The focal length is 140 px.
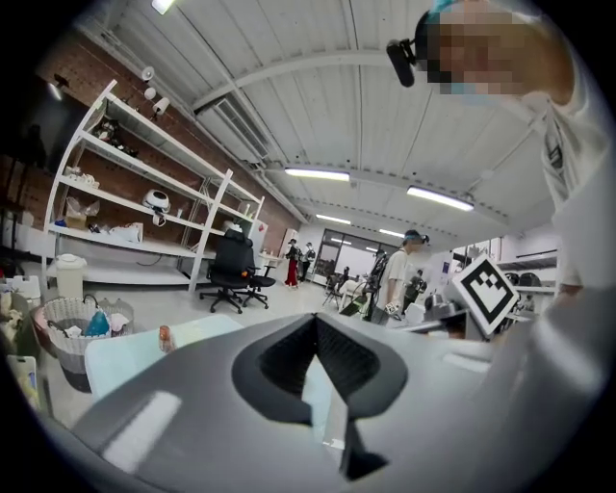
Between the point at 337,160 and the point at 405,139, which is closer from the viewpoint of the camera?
the point at 405,139

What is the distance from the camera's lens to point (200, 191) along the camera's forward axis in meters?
2.10

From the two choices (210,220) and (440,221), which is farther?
(440,221)

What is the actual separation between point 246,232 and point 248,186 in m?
1.23

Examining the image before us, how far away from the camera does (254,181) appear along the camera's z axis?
3.34 meters

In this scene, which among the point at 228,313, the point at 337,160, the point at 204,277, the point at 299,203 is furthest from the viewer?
the point at 299,203

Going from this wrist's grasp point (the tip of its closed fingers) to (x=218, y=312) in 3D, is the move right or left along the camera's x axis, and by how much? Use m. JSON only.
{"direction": "left", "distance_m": 1.230}

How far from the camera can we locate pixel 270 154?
270.8 centimetres

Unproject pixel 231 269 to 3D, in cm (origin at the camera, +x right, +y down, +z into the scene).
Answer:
(-124.3, 37.4, 210.3)

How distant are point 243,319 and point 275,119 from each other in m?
2.94

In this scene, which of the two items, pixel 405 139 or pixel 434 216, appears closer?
pixel 405 139

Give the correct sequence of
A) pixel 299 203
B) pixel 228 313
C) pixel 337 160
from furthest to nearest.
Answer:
pixel 299 203 > pixel 337 160 > pixel 228 313

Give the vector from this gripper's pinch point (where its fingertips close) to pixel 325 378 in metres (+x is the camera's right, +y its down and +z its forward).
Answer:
(0.050, 0.457, 0.325)

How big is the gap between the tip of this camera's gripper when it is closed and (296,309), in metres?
2.92

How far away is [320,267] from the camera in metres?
5.41

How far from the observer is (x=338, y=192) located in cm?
358.0

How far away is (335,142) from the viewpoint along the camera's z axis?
1.99 m

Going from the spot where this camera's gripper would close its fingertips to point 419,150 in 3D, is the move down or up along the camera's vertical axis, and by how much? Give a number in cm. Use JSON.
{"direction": "up", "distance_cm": 137.0}

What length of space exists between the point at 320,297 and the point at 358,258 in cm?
210.1

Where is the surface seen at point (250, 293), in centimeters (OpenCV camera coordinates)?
(-104.7, 83.9, 236.8)

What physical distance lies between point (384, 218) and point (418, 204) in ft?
4.36

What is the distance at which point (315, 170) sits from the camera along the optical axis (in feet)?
7.62

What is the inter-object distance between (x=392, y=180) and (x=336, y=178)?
3.304 ft

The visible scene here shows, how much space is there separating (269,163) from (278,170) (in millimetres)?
372

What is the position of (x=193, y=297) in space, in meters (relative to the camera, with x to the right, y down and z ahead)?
(-1.698, 0.754, 1.714)

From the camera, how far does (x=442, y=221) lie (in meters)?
3.00

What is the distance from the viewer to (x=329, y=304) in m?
3.62
